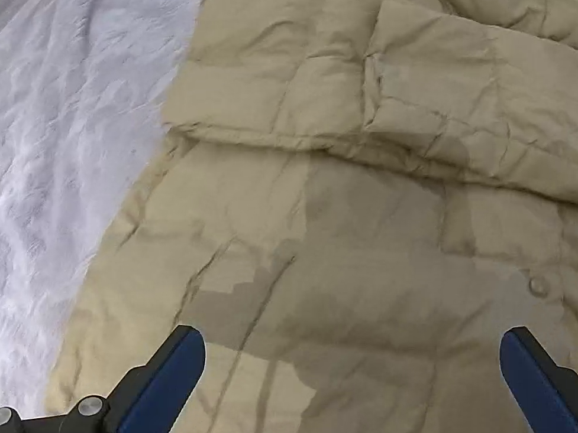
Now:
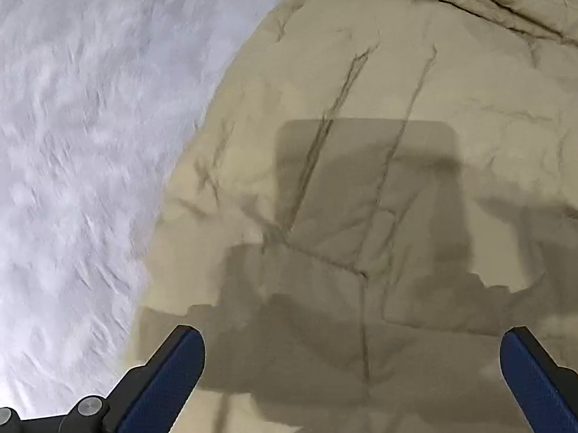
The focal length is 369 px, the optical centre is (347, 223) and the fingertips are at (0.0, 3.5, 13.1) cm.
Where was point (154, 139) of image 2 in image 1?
[43, 326]
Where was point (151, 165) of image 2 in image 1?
[41, 355]
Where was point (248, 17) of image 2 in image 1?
[120, 184]
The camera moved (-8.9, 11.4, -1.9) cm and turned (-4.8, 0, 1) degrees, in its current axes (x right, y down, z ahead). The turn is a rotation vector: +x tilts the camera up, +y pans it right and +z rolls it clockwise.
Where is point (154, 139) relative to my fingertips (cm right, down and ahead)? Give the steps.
In image 1: (43, 326)
Lens distortion: too large to triangulate
Depth ≈ 21.0 cm
Right of the camera ≈ -12.5 cm
Down from the camera ≈ -5.4 cm
Offset = (right, down, depth) - fingertips = (-12.5, -5.4, 21.0) - (0.0, 3.5, 13.1) = (-12.5, -8.9, 7.9) cm
If I closed now, would that point be between the fingertips? no
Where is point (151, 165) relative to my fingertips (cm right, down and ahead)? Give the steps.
In image 1: (41, 355)
Lens distortion: too large to triangulate
Depth ≈ 20.4 cm
Right of the camera ≈ -12.3 cm
Down from the camera ≈ -3.7 cm
Offset = (right, down, depth) - fingertips = (-12.3, -3.7, 20.4) - (0.0, 3.5, 13.1) = (-12.3, -7.2, 7.3) cm
If I closed now, would that point be between the fingertips? no
